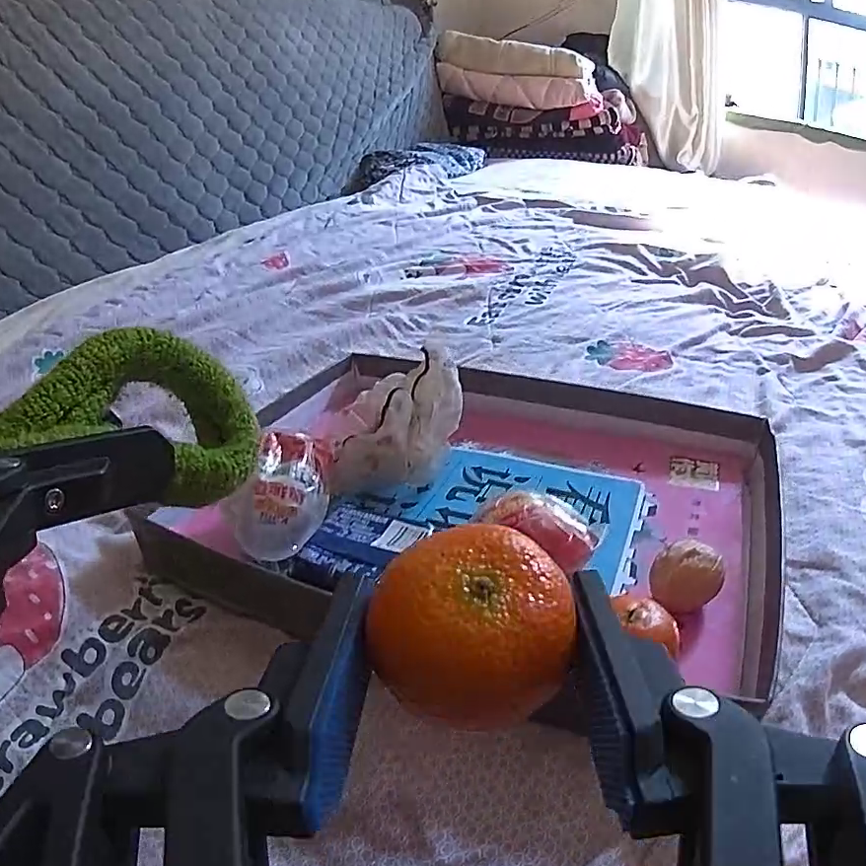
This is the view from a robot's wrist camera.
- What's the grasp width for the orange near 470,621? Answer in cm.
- I'd say 3.7 cm.
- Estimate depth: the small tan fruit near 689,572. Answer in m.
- 0.237 m from the camera.
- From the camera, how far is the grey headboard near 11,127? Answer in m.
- The depth is 0.558 m.
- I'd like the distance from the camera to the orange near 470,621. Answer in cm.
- The depth is 9.7 cm.
